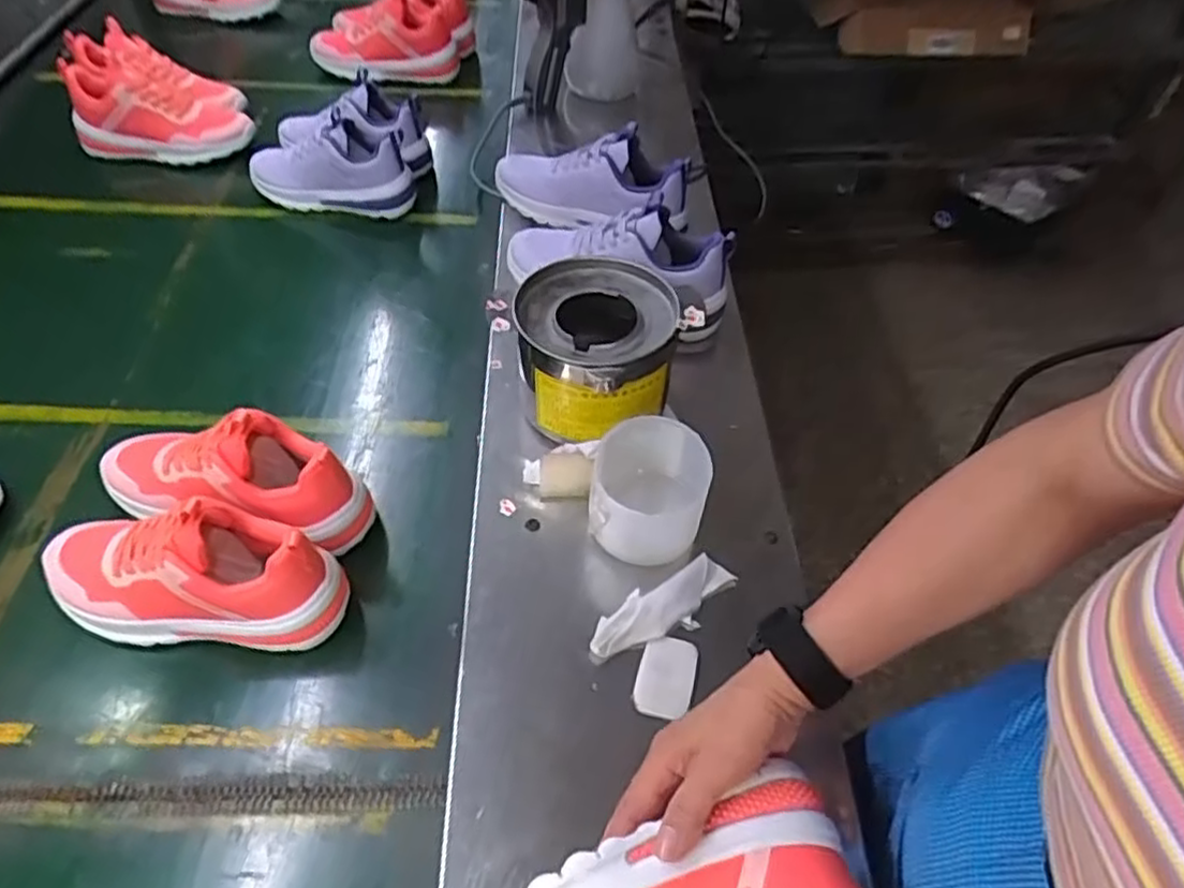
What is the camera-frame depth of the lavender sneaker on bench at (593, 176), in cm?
85.0
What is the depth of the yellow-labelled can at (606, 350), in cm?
65.9
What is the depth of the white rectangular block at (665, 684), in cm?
53.8
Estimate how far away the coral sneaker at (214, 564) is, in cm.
54.9
